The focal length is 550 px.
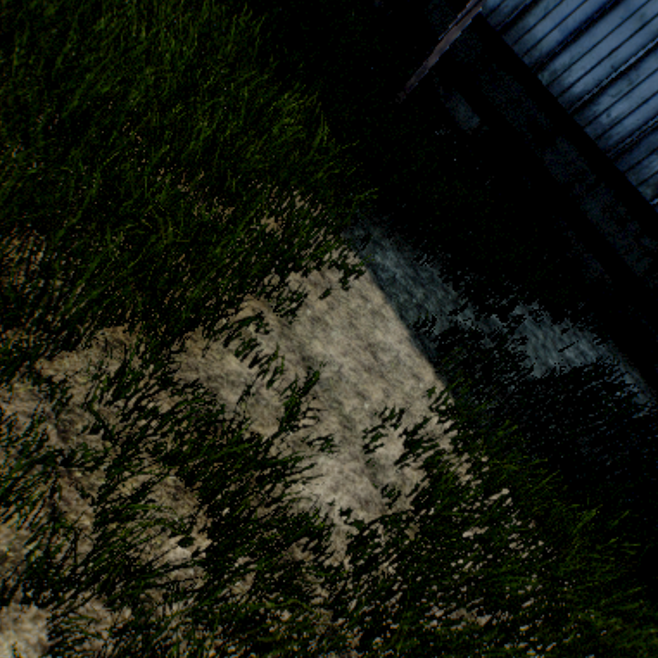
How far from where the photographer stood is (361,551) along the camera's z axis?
345 centimetres

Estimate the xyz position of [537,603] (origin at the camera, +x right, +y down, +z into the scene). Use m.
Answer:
(1.67, 2.19, 4.34)

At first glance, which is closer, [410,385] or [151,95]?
[151,95]

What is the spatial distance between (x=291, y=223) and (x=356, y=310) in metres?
1.08

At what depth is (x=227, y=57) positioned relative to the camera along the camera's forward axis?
22.1 feet

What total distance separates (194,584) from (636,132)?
43.9 feet

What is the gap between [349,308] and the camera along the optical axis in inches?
218

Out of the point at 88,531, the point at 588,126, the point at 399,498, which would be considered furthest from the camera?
the point at 588,126

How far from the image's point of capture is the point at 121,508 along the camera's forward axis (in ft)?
9.43

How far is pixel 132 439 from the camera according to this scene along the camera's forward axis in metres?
2.98

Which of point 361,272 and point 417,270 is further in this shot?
point 417,270

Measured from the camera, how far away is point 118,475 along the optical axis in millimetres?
2735

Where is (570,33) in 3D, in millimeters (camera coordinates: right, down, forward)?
(5797, -7043, 13067)

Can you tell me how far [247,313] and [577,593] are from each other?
3.59 m

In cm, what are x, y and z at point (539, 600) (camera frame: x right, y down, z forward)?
(168, 216, 433)

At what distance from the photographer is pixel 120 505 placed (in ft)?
8.59

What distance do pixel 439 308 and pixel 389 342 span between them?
5.22 ft

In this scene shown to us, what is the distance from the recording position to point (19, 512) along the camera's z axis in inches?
96.0

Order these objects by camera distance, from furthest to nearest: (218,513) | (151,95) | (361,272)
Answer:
(361,272) → (151,95) → (218,513)

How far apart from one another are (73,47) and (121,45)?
605 millimetres

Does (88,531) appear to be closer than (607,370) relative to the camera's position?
Yes

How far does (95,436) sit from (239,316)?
1.61 metres

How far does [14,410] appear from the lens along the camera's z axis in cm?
284
